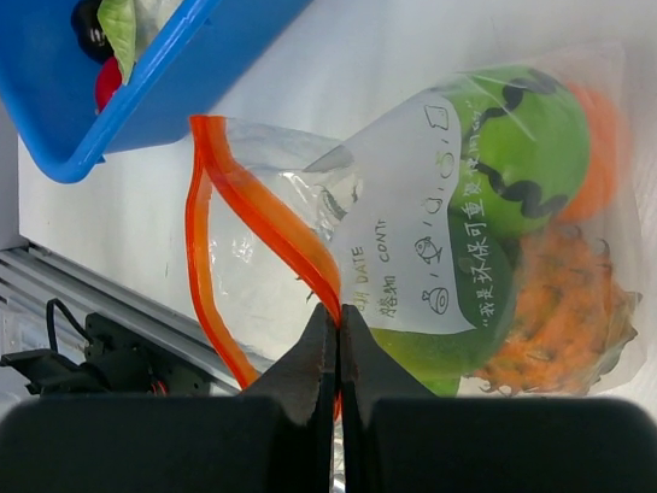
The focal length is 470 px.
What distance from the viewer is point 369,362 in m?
0.095

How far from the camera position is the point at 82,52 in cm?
45.5

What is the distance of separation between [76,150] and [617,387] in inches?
17.81

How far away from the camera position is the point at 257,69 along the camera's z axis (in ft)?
1.375

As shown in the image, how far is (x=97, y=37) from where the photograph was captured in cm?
43.8

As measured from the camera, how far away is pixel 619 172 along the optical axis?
292 millimetres

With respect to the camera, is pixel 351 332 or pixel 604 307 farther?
pixel 604 307

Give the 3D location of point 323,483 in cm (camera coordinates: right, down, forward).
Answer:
(-0.1, 3.0, 6.0)

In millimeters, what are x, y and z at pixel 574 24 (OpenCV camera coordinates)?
(157, -141, 294)

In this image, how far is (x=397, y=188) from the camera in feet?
0.602

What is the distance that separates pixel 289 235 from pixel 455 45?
25.8 centimetres

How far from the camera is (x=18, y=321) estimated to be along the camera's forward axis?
2.283 ft

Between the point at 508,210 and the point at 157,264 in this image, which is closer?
the point at 508,210

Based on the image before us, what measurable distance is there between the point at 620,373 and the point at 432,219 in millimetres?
222

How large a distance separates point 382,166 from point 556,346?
0.124 meters

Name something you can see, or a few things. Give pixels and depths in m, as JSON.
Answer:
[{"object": "green plastic apple", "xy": [520, 157], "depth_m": 0.200}, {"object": "thin orange-red plastic strip", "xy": [273, 229], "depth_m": 0.142}, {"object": "white counter", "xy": [496, 6], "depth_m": 0.315}, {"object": "knobbly orange plastic fruit", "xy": [556, 332], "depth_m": 0.223}]

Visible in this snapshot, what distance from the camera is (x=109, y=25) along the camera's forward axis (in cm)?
32.5

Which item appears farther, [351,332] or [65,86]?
[65,86]
